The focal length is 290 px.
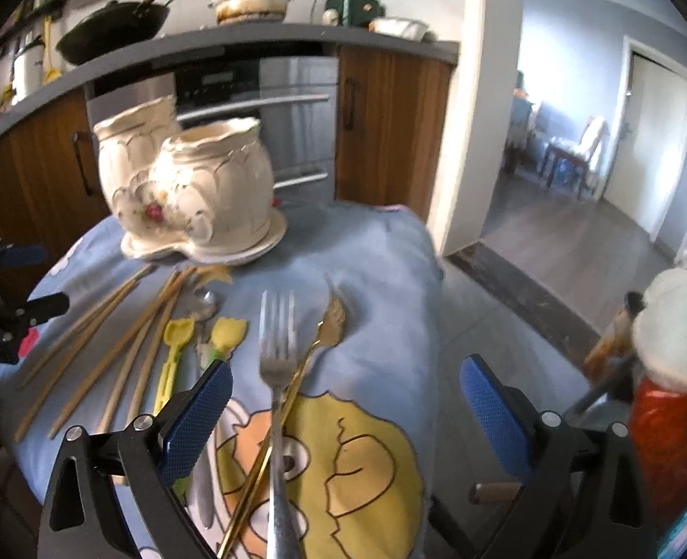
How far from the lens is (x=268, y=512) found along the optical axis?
10.3 centimetres

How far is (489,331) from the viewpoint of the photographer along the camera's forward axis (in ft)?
2.756

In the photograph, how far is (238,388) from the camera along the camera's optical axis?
15.8 centimetres

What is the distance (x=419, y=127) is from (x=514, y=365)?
81.0 centimetres

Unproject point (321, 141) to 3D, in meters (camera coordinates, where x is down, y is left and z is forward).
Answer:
(-0.360, 0.058, 0.687)

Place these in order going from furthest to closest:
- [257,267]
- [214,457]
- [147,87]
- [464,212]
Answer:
[464,212] > [147,87] > [257,267] > [214,457]

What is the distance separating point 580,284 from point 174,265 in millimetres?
1545

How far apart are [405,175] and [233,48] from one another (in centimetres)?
67.8

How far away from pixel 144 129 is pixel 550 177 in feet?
10.039

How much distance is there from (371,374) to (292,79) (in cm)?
65.8

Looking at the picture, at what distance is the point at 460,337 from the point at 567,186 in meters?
2.620

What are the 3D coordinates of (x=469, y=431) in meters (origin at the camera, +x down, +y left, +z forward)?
(0.379, -0.314, 0.597)

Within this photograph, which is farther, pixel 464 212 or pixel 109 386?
pixel 464 212

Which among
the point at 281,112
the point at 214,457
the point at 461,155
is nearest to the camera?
the point at 214,457

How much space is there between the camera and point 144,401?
5.50 inches

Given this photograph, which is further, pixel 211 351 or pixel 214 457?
pixel 211 351

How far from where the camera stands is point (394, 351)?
0.182m

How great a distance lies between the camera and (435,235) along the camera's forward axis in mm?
1116

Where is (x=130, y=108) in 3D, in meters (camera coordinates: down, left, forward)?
(-0.349, 0.435, 0.384)

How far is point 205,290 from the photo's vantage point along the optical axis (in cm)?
22.0

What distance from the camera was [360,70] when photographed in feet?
1.986

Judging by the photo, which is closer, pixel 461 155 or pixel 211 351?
pixel 211 351

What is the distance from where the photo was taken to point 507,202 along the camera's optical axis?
5.501ft
